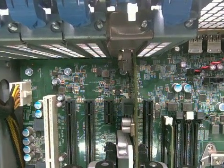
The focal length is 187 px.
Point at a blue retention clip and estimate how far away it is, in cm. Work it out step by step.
Position in the image: (72, 3)
Edge pixels: (58, 9), (87, 4)
Apparent span = √((87 - 58)² + (9 - 4)²) = 29 px
Actual span ≈ 1.2 cm
Depth = focal length · actual span / apparent span = 187 · 1.2 / 29 = 7.7 cm
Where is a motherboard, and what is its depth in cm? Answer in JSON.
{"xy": [200, 95], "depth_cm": 19.6}
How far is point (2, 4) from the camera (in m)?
0.08
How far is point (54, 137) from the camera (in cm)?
19.4
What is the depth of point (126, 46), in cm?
11.1
